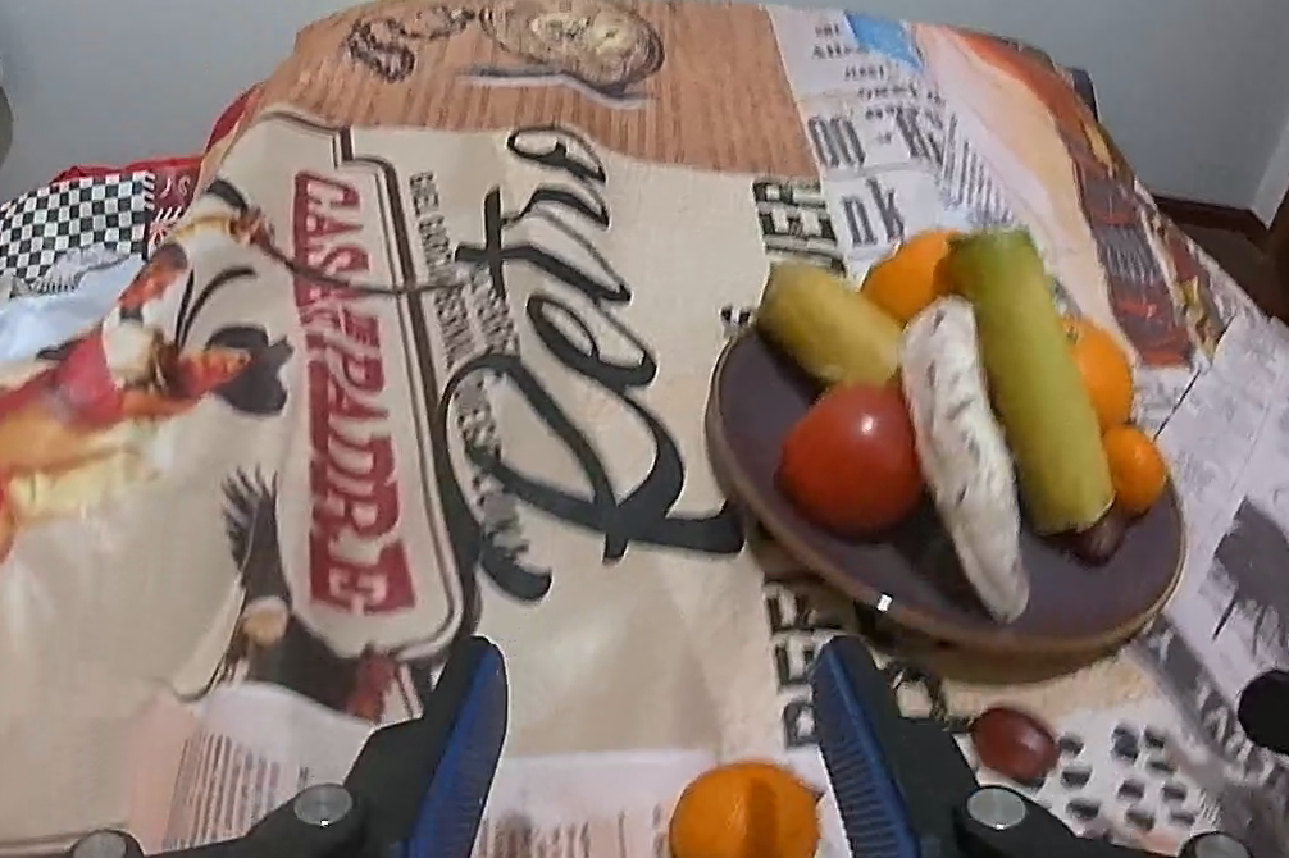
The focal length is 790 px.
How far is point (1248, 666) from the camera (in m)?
0.24
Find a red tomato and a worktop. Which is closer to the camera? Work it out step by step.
Red tomato: at (852, 457), depth: about 23.8 cm
Worktop: at (536, 451), depth: about 27.6 cm
Comparison: 23.8 < 27.6
Closer: red tomato
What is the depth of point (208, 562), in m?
0.22
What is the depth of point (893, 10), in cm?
125.7
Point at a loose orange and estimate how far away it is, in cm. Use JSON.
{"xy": [743, 831], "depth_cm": 16.9}
